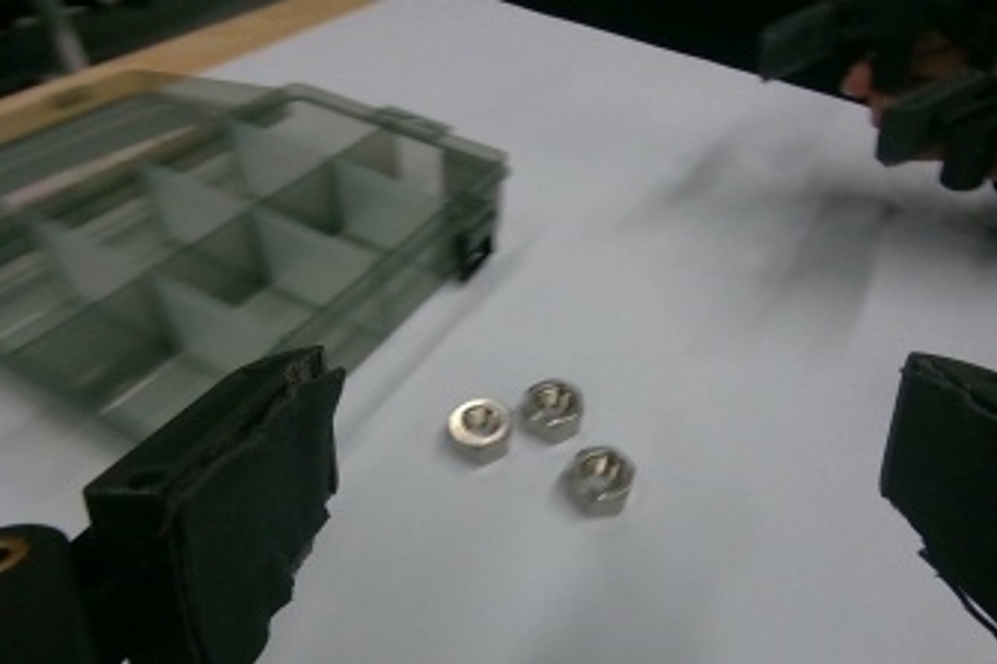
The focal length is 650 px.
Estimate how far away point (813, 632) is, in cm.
20.3
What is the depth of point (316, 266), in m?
0.258
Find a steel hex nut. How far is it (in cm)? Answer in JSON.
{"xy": [477, 424], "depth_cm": 24.3}
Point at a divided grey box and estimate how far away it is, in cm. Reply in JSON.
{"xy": [260, 242], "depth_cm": 26.5}
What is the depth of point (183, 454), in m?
0.064
